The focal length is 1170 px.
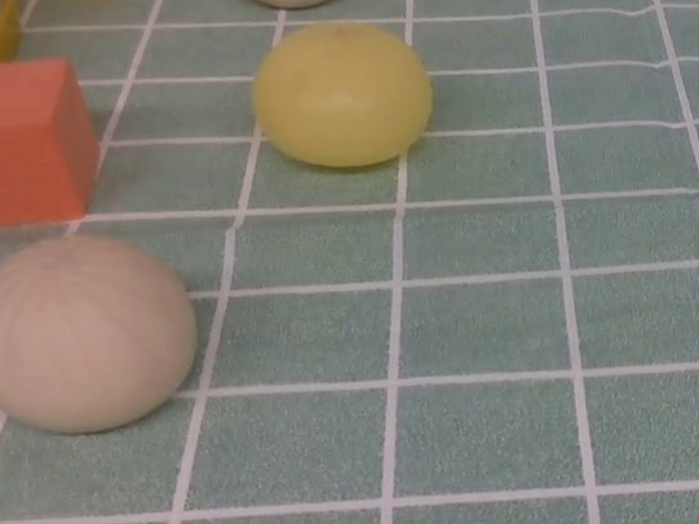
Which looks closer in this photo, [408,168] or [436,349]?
[436,349]

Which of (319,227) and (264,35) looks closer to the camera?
(319,227)

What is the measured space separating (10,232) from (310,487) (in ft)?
0.487

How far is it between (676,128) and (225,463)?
18.8cm

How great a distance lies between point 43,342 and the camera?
0.291m

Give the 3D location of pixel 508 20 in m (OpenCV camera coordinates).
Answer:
(0.061, -0.093, 0.452)

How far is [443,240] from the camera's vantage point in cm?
34.6

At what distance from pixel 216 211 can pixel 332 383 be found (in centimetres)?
9.1

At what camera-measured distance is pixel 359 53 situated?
14.63 inches

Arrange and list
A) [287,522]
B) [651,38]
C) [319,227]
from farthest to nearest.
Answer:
[651,38] → [319,227] → [287,522]

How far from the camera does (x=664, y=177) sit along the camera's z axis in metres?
0.356

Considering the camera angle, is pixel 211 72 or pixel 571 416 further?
pixel 211 72

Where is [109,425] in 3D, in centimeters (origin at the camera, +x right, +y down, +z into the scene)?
(-5.8, 4.0, 30.0)

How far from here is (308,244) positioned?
1.162ft

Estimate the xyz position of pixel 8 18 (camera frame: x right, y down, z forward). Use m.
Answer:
(-0.120, -0.087, 0.462)

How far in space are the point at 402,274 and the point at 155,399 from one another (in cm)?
7.8

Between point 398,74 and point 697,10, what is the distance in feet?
0.460

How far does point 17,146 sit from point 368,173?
10.1 centimetres

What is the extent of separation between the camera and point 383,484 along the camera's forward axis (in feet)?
0.906

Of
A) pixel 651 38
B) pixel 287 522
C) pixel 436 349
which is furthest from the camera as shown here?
pixel 651 38

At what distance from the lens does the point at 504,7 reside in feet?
1.511

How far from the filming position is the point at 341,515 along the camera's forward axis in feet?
0.890

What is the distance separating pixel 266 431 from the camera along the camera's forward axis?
0.972 ft
